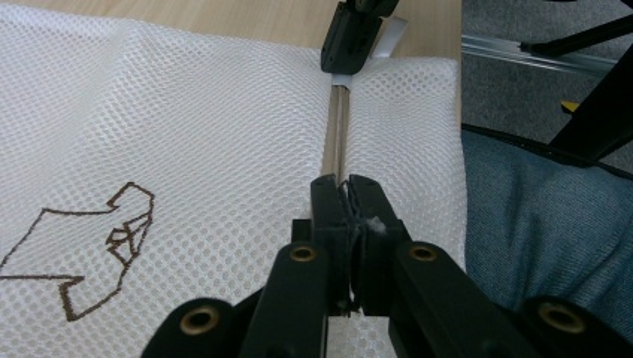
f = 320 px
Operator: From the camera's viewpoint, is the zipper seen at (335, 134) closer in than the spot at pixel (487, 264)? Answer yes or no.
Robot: Yes
